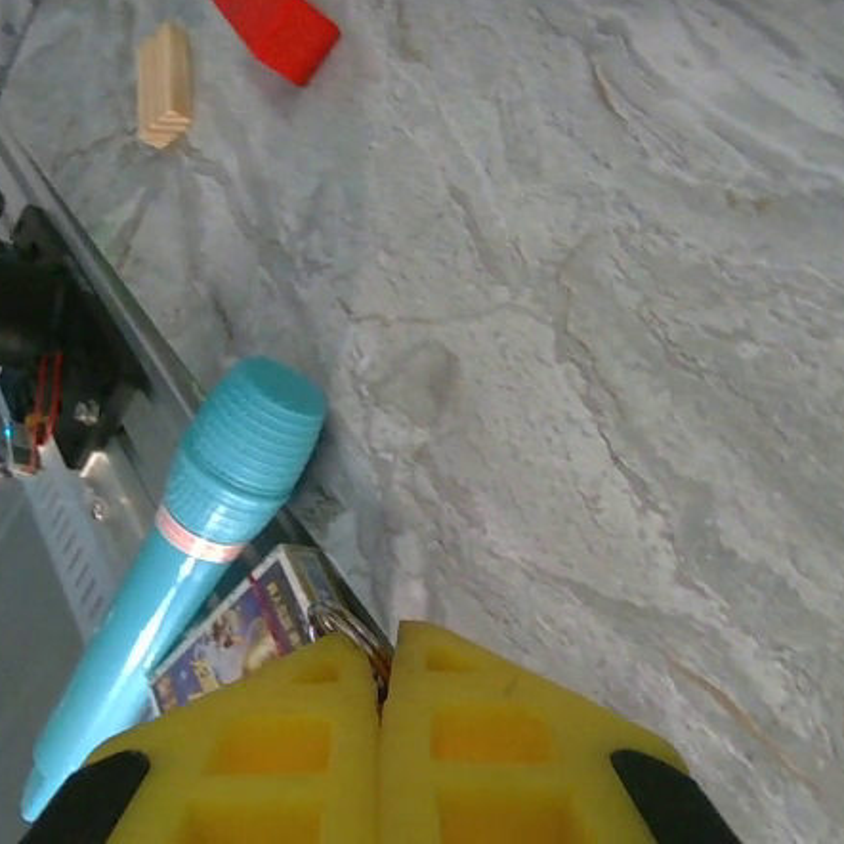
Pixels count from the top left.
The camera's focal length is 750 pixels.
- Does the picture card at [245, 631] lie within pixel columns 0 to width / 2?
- Yes
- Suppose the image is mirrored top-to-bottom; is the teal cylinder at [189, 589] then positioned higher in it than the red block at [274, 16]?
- Yes
